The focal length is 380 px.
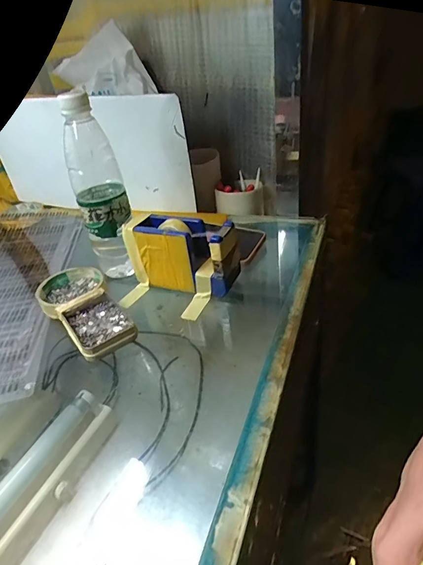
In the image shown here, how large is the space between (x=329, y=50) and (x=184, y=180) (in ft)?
0.93

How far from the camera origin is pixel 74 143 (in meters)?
0.43

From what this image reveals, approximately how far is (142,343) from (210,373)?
0.486 feet

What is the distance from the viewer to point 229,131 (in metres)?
0.68

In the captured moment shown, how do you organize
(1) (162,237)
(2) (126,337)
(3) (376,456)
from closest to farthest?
1. (2) (126,337)
2. (1) (162,237)
3. (3) (376,456)

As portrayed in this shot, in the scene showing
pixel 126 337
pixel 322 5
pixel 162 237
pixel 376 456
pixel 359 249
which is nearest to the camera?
pixel 126 337

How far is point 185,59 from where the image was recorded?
64.3cm

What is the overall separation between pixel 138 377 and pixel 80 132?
360mm

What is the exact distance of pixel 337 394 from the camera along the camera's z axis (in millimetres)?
1014

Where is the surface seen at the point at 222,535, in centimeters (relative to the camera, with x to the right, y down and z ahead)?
(0.7, 16.6, 24.8)

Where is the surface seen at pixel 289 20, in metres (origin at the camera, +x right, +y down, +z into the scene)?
(0.094, -0.316, 0.455)

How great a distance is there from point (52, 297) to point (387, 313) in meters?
1.40

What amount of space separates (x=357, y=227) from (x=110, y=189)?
97.0cm

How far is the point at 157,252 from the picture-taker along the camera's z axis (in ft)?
1.49

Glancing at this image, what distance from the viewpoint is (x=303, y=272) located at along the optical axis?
48.6cm

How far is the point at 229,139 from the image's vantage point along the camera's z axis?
690 mm

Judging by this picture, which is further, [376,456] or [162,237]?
[376,456]

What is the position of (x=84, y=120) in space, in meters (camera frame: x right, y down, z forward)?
(-0.145, -0.184, 0.429)

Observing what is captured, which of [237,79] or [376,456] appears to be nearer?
[237,79]

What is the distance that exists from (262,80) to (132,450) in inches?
22.36

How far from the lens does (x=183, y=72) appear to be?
65.9 centimetres

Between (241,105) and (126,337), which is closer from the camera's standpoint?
(126,337)

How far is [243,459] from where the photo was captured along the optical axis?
0.954ft
